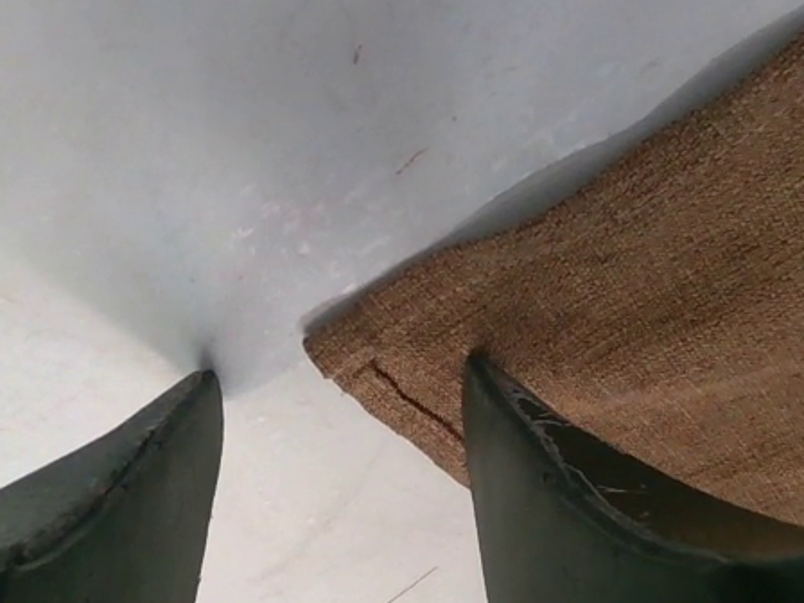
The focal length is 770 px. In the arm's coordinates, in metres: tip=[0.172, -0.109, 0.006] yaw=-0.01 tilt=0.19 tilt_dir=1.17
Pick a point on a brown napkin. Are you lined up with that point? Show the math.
Brown napkin: pixel (792, 309)
Going straight down, the gripper lands at: (331, 378)
Error right in the picture ≈ 0.088 m
Error up in the picture ≈ 0.013 m
Picture right, in the arm's axes = (cos(yaw), sin(yaw)) = (cos(-0.01), sin(-0.01)) = (1.000, -0.010)
Picture up, in the arm's axes = (-sin(yaw), cos(yaw)) = (0.010, 1.000)
Move = error right * picture right + error up * picture up = 0.088 * (1.000, -0.010) + 0.013 * (0.010, 1.000) = (0.088, 0.012) m
Target = tip + move = (0.172, -0.109) + (0.088, 0.012) = (0.260, -0.097) m
Length of the move = sqrt(0.088^2 + 0.012^2) = 0.089 m
Lined up (within 0.02 m)? 0.089 >= 0.02, so no
